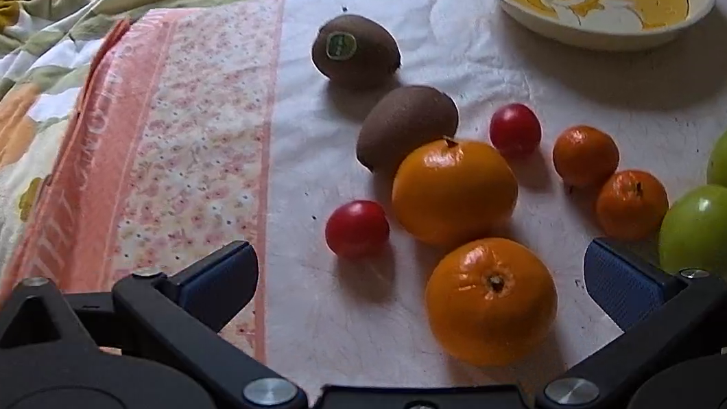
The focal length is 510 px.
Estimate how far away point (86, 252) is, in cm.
27.9
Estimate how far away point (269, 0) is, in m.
0.45
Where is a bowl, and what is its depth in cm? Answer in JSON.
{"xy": [621, 34], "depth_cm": 31.5}
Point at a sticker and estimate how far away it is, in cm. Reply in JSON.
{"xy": [339, 44], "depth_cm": 33.3}
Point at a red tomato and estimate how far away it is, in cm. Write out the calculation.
Pixel: (359, 229)
Endpoints: (325, 239), (387, 219)
Size in pixels = √((387 − 325)² + (239 − 219)²) = 65 px
Physical size ≈ 3.4 cm
Distance = focal length × physical size / size in pixels = 510 × 3.4 / 65 = 26.7 cm
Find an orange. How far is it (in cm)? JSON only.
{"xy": [492, 300], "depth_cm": 20.0}
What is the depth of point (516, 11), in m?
0.35
